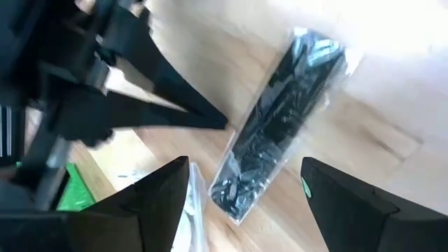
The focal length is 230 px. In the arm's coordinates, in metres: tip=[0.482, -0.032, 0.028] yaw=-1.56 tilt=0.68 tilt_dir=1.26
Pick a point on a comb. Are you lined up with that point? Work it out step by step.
Comb: at (281, 120)
Going straight down, the gripper lands at: (278, 150)
Gap right in the image ≈ 0.001 m
Gap up in the image ≈ 0.018 m
Image right, in the arm's axes = (cos(yaw), sin(yaw)) = (cos(-1.56), sin(-1.56)) = (0.011, -1.000)
Image up, in the arm's axes = (-sin(yaw), cos(yaw)) = (1.000, 0.011)
Move = gap right × image right + gap up × image up = 0.001 × (0.011, -1.000) + 0.018 × (1.000, 0.011) = (0.018, -0.001) m
Goal = tip + move = (0.482, -0.032) + (0.018, -0.001) = (0.500, -0.033) m
Distance to move = √(0.018² + (-0.001)²) = 0.018 m
Lined up (within 0.02 m)? 0.018 < 0.02, so yes
